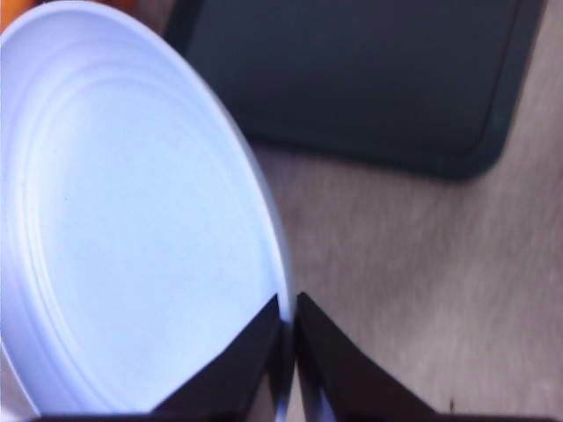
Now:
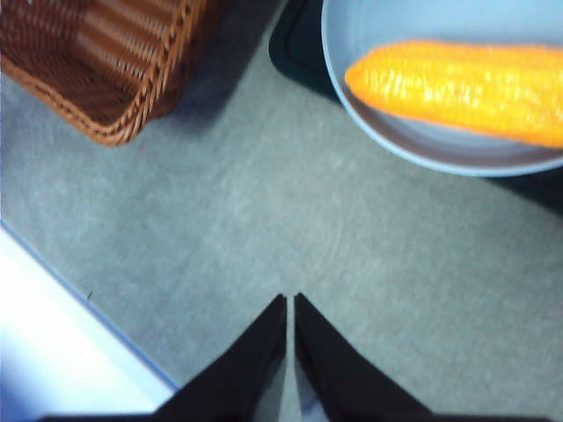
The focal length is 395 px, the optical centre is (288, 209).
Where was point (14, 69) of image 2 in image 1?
out of view
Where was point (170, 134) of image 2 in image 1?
hidden
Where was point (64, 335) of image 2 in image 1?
out of view
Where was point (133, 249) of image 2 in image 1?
hidden
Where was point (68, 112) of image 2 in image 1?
out of view
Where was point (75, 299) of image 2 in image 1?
out of view
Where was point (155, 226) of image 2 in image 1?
hidden
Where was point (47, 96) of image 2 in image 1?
out of view
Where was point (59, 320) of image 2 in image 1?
out of view
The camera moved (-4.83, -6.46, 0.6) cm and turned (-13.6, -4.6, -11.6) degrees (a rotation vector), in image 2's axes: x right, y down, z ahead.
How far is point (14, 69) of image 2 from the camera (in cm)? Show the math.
In image 1: out of view, so can't triangulate
Depth by eye ≈ 31.4 cm
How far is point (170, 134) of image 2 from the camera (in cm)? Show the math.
In image 1: hidden, so can't triangulate
Depth by eye ≈ 33.3 cm
